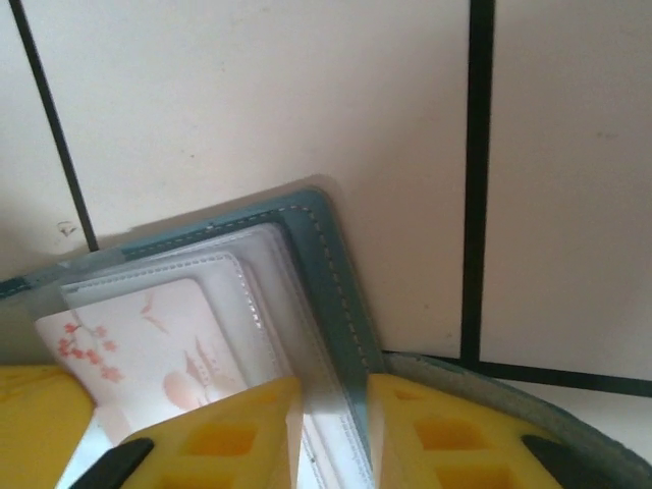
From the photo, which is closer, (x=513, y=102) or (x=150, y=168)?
(x=513, y=102)

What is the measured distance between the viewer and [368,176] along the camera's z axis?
3.10 inches

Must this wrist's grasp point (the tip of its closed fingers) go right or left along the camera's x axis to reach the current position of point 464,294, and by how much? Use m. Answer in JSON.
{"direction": "right", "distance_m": 0.026}

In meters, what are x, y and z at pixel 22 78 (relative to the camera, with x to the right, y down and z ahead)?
(-0.074, -0.042, 0.098)

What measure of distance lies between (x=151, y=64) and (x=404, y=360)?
0.278 feet

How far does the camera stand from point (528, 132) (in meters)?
0.07

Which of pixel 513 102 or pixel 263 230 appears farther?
pixel 263 230

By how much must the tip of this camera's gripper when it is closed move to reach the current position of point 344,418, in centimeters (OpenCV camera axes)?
(0.3, 0.6, 0.4)

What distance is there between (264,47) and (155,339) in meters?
0.07

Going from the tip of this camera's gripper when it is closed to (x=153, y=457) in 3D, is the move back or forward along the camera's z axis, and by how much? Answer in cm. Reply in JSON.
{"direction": "back", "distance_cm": 3.4}

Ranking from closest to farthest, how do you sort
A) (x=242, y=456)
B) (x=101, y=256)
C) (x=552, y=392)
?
(x=242, y=456) → (x=552, y=392) → (x=101, y=256)

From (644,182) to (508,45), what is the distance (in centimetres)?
3.1

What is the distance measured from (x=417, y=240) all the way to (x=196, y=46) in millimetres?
59

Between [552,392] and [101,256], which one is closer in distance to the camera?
[552,392]

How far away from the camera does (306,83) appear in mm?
76

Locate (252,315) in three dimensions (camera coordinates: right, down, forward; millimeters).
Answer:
(-17, 15, 92)

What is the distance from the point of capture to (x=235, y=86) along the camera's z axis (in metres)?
0.08

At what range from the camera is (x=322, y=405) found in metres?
0.10

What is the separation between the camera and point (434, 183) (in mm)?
75

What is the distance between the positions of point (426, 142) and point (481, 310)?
3.5 cm

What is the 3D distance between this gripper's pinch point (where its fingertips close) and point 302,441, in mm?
17

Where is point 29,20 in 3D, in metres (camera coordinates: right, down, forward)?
(-0.068, -0.052, 0.091)

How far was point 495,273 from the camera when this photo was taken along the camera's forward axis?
7.8 centimetres

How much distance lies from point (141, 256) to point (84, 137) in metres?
0.03

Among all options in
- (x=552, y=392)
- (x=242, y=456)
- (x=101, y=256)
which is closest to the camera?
(x=242, y=456)

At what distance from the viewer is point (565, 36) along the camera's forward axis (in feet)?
0.20

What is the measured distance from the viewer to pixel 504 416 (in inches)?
2.70
